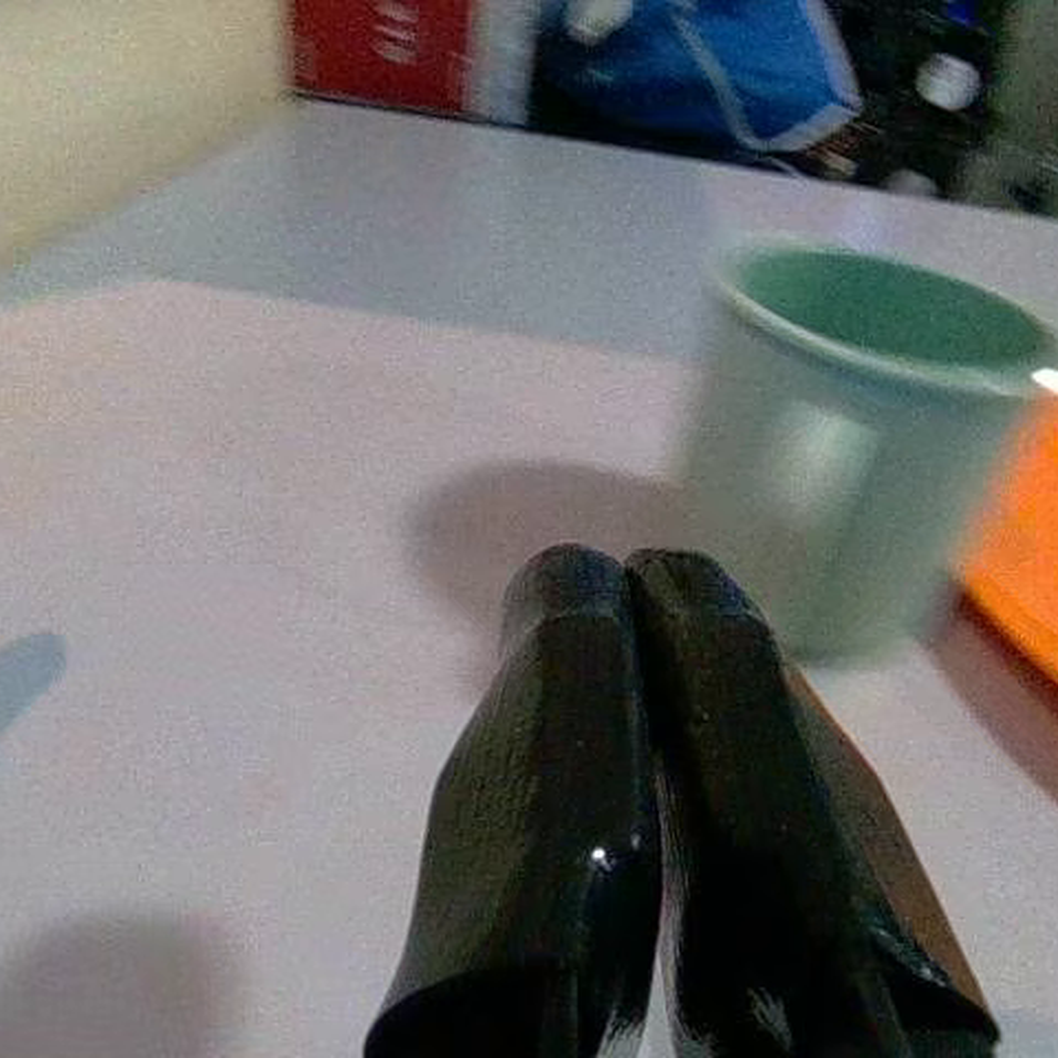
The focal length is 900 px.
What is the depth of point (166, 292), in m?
0.36
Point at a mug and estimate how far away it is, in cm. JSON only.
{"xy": [865, 395], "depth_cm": 17.6}
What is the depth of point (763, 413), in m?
0.19
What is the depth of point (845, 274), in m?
0.23
